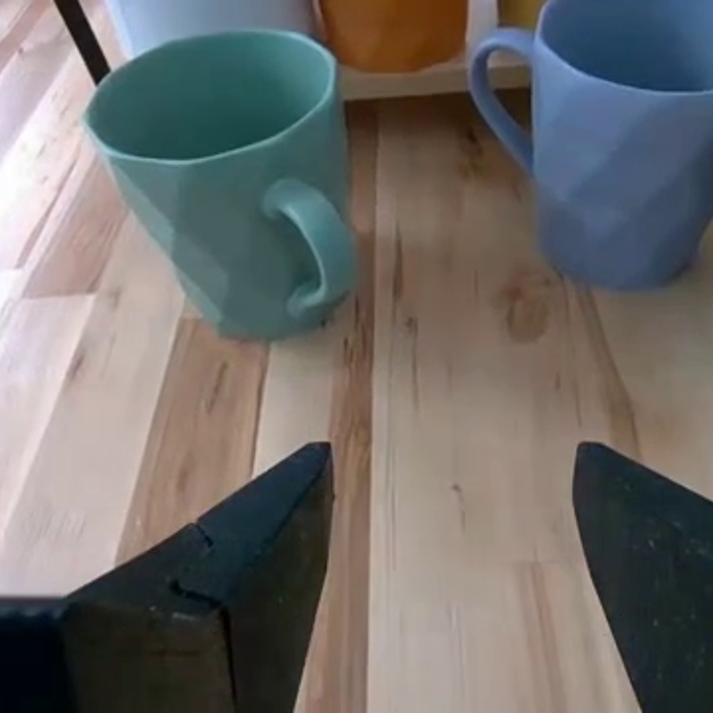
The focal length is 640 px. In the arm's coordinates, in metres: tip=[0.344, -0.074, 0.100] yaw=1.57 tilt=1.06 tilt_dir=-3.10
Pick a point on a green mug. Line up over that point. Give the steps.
Green mug: at (212, 179)
Where the gripper would land: (465, 664)
Error right in the image: about -0.072 m
Error up in the image: about 0.120 m
Image right, in the arm's axes = (cos(yaw), sin(yaw)) = (cos(1.57), sin(1.57)) = (0.001, 1.000)
Image up, in the arm's axes = (-sin(yaw), cos(yaw)) = (-1.000, 0.001)
Move = error right * image right + error up * image up = -0.072 * (0.001, 1.000) + 0.120 * (-1.000, 0.001) = (-0.120, -0.072) m
New position = tip + move = (0.344, -0.074) + (-0.120, -0.072) = (0.224, -0.146) m
Length of the move = sqrt((-0.120)^2 + (-0.072)^2) = 0.140 m
Lined up to begin with (within 0.02 m)? 0.140 >= 0.02, so no
